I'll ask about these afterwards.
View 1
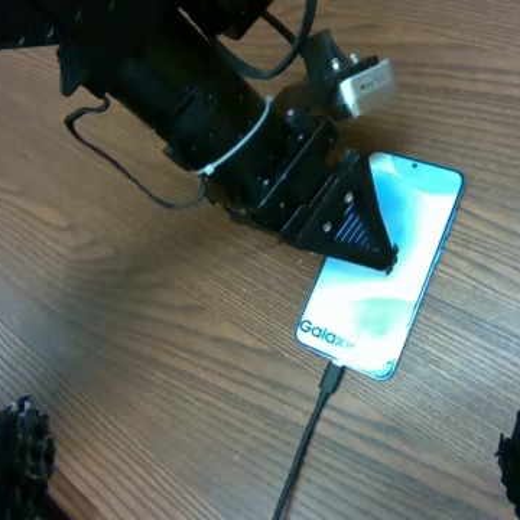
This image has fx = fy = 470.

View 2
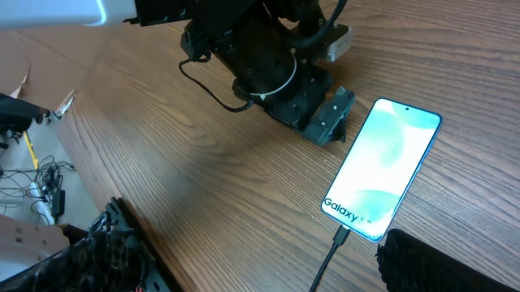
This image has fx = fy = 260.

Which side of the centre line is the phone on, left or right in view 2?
Right
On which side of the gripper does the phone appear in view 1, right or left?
Right
